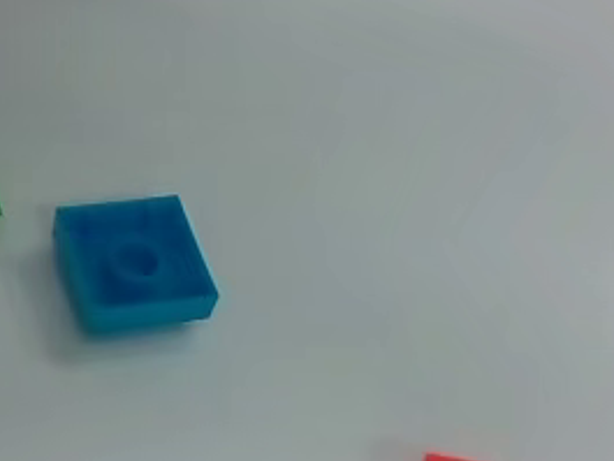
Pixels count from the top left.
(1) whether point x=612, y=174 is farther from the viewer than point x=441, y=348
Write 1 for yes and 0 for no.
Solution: 1
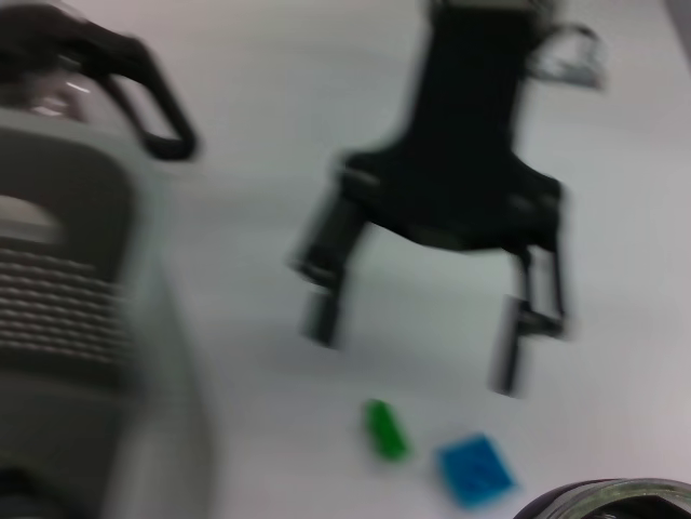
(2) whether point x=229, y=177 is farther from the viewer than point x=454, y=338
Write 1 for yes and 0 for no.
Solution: 1
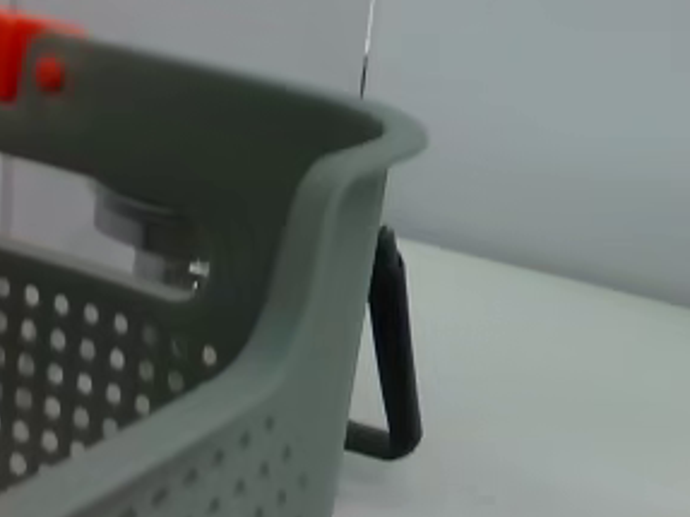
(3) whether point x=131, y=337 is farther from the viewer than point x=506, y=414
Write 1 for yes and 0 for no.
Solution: 0
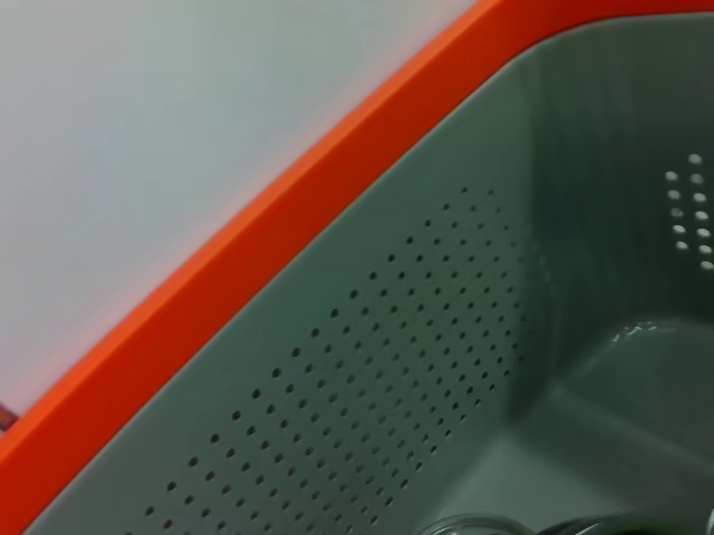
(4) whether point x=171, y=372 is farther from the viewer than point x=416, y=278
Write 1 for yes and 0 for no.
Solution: 0
